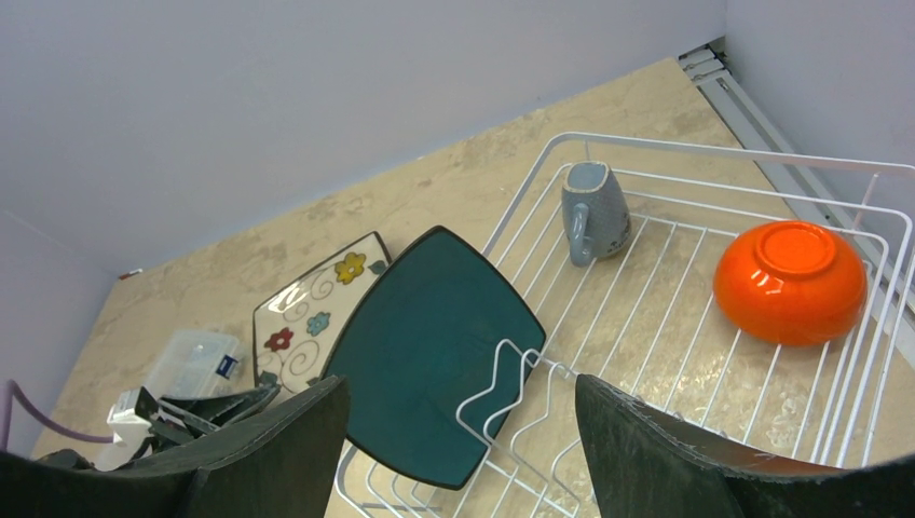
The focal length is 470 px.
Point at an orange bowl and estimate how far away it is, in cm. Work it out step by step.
Pixel: (790, 278)
Edges: (776, 343), (804, 222)
Apparent size = √((804 − 776)² + (343 − 222)²) = 124 px
True size ≈ 9.9 cm
Distance = focal length × true size / apparent size = 470 × 9.9 / 124 = 37.5 cm
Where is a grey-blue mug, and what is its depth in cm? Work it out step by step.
Pixel: (592, 210)
Edges: (584, 162), (604, 259)
Apparent size = √((604 − 584)² + (259 − 162)²) = 99 px
True size ≈ 10.3 cm
Distance = focal length × true size / apparent size = 470 × 10.3 / 99 = 48.9 cm
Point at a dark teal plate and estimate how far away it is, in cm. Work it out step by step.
Pixel: (432, 346)
Edges: (376, 460), (488, 261)
Apparent size = √((488 − 376)² + (460 − 261)²) = 228 px
True size ≈ 18.5 cm
Distance = focal length × true size / apparent size = 470 × 18.5 / 228 = 38.1 cm
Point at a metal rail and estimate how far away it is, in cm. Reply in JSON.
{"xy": [718, 76], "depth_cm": 63.8}
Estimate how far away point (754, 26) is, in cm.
57.5
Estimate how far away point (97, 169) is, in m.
0.764
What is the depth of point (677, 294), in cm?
45.9
